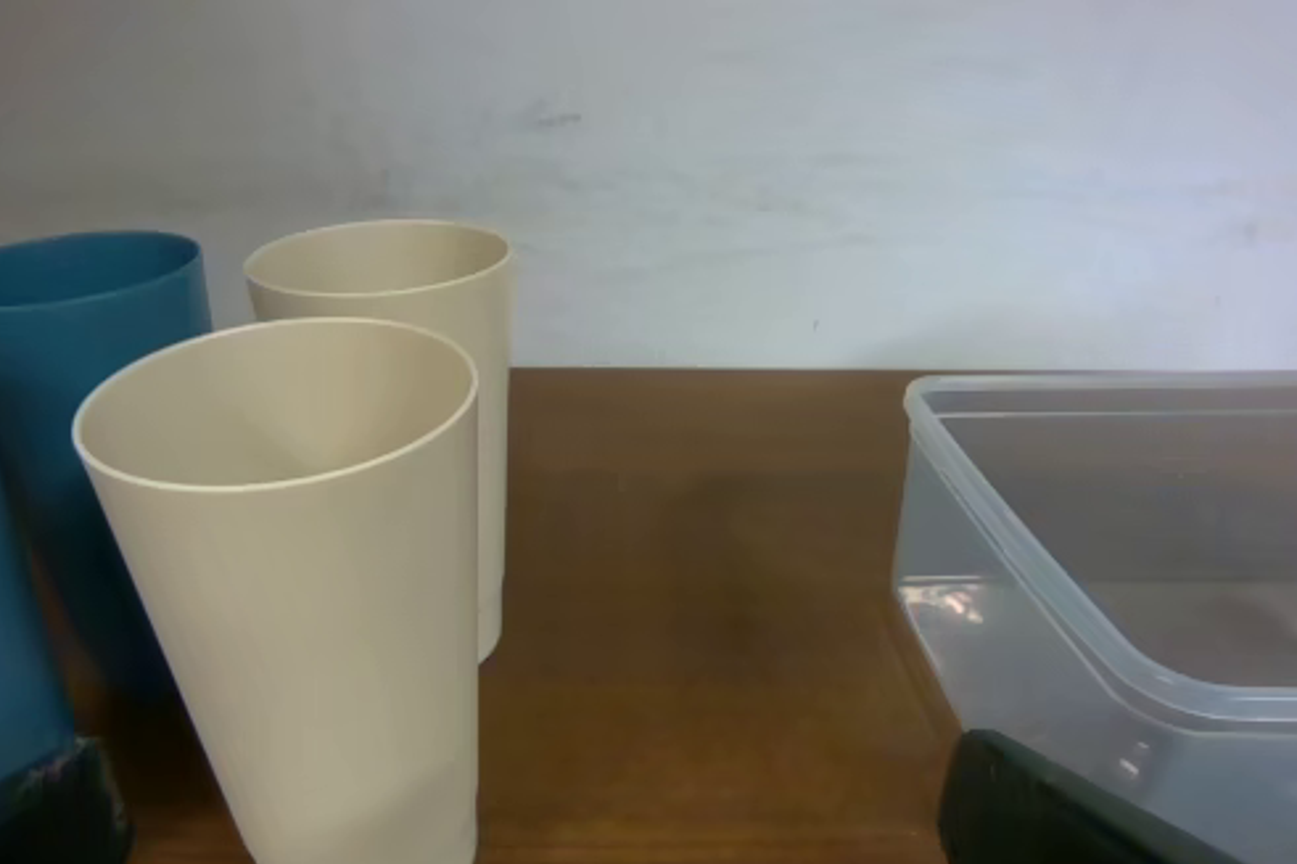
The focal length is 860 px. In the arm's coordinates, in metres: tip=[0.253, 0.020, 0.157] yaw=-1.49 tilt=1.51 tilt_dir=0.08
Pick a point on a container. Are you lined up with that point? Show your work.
Container: at (1139, 540)
Going straight down, the gripper lands: below the image
Gap right in the image ≈ 0.269 m
Gap up in the image ≈ 0.257 m
Image right, in the arm's axes = (cos(yaw), sin(yaw)) = (cos(-1.49), sin(-1.49)) = (0.081, -0.997)
Image up, in the arm's axes = (-sin(yaw), cos(yaw)) = (0.997, 0.081)
Move = gap right · image right + gap up · image up = 0.269 · (0.081, -0.997) + 0.257 · (0.997, 0.081) = (0.278, -0.247) m
Goal = tip + move = (0.253, 0.020) + (0.278, -0.247) = (0.531, -0.227) m
Length of the move = √(0.278² + (-0.247)²) = 0.372 m
Lined up (within 0.02 m)? 0.372 ≥ 0.02, so no
